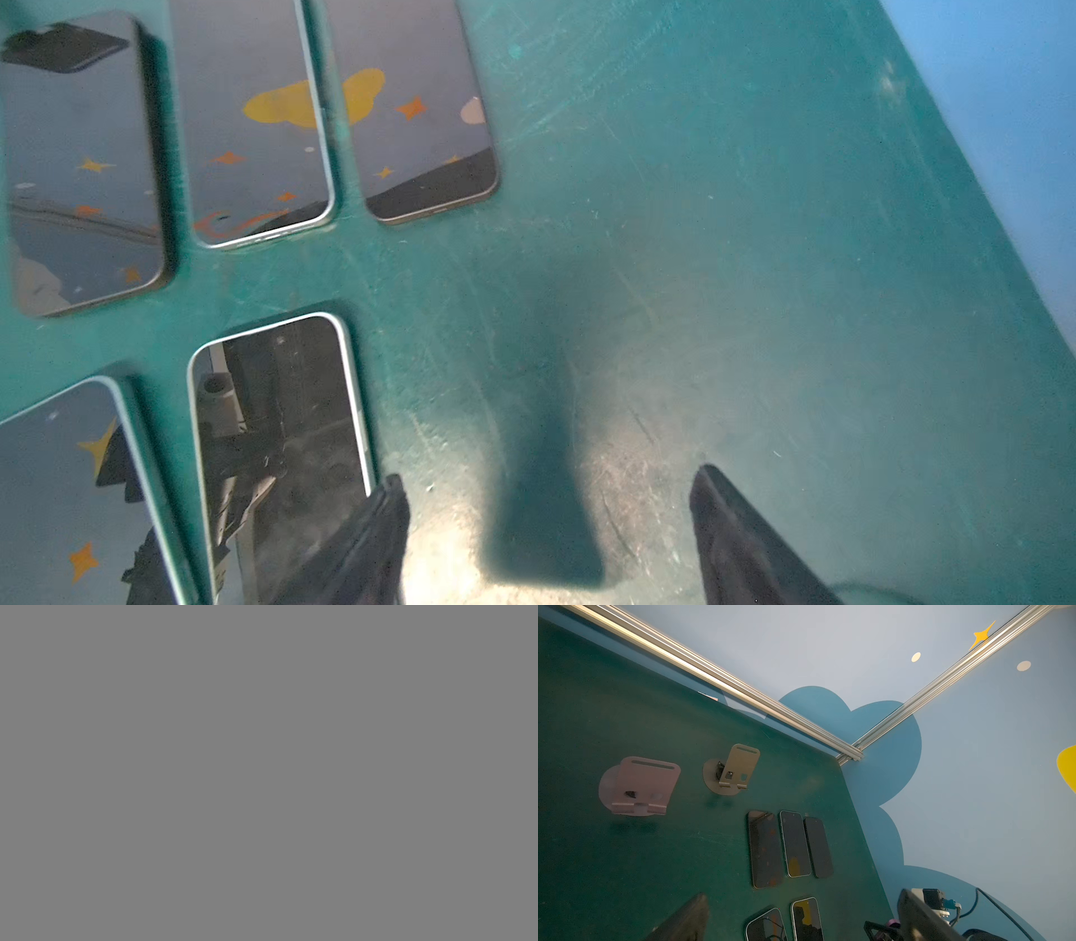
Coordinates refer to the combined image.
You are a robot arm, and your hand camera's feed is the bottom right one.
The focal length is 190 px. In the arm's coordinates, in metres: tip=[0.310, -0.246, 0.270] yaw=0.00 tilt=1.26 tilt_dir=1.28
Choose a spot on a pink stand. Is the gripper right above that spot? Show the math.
Pink stand: pixel (642, 784)
Going straight down, the gripper lands at: (667, 936)
Offset right in the image ≈ -0.097 m
Offset up in the image ≈ 0.129 m
Image right, in the arm's axes = (cos(yaw), sin(yaw)) = (cos(0.00), sin(0.00)) = (1.000, 0.000)
Image up, in the arm's axes = (-sin(yaw), cos(yaw)) = (0.000, 1.000)
Move = offset right · image right + offset up · image up = -0.097 · (1.000, 0.000) + 0.129 · (0.000, 1.000) = (-0.097, 0.129) m
Target = tip + move = (0.310, -0.246) + (-0.097, 0.129) = (0.213, -0.117) m
Length of the move = √((-0.097)² + 0.129²) = 0.161 m
Lined up (within 0.02 m)? 0.161 ≥ 0.02, so no
